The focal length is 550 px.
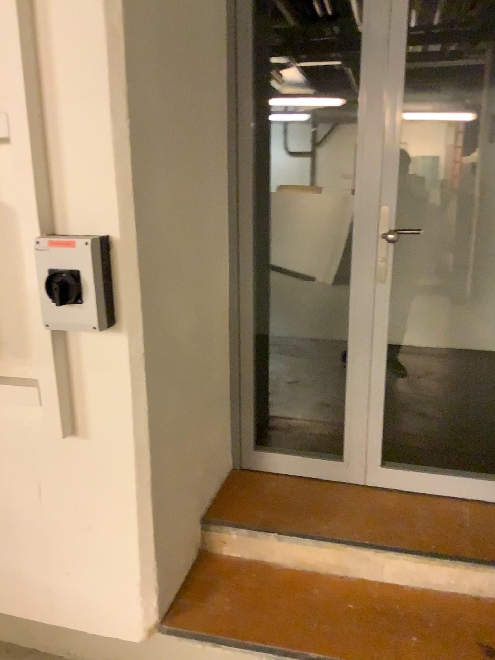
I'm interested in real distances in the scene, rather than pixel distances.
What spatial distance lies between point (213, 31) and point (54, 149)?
0.84m

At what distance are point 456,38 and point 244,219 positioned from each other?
2.55m

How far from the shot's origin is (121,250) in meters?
1.42

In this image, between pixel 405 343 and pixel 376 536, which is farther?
pixel 405 343

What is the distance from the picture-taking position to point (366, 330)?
2131 millimetres

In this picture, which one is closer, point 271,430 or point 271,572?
point 271,572

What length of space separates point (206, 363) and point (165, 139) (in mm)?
844

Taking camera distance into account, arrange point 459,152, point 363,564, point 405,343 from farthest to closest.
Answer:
point 405,343 > point 459,152 > point 363,564

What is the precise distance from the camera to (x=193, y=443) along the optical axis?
6.43 feet

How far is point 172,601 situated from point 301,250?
2940mm

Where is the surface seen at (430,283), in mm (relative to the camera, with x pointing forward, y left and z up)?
(4145, -1396, 297)

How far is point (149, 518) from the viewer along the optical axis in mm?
1639

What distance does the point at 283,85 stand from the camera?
4027 mm

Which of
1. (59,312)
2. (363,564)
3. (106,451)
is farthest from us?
(363,564)

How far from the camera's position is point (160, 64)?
4.91ft

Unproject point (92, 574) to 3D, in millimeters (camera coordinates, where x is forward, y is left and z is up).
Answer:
(1717, 483, -792)

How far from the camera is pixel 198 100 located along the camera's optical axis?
1.81 m

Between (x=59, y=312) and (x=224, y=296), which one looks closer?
(x=59, y=312)

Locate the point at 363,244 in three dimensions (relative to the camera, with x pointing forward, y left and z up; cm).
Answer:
(202, -43, 29)

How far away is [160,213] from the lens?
1572 mm

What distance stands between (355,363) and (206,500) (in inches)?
31.6

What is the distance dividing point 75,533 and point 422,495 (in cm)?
136

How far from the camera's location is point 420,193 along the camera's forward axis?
402cm
